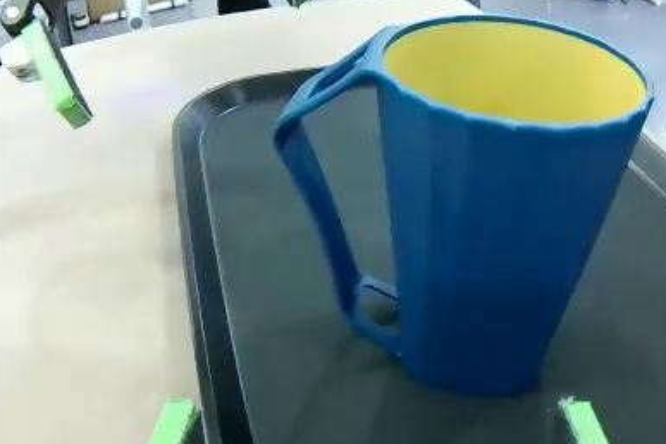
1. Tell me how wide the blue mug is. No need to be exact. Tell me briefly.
Close to 0.10m.
